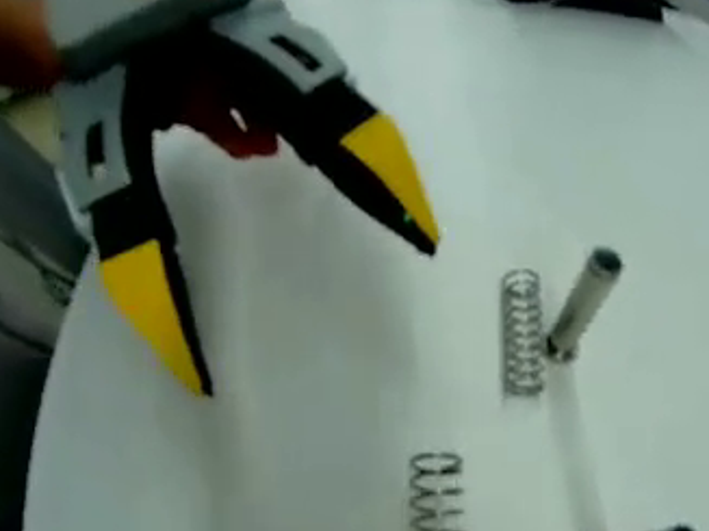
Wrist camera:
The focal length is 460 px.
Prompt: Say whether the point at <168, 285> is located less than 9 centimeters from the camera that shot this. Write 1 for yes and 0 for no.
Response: 0

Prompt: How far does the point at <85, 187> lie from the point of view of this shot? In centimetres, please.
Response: About 13.3 centimeters from the camera.

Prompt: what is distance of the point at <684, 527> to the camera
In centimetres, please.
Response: Depth: 7.6 centimeters.

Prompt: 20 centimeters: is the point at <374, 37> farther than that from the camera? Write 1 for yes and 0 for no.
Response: 1

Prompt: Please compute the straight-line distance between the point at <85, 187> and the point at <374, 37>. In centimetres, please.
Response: Roughly 30.8 centimeters.

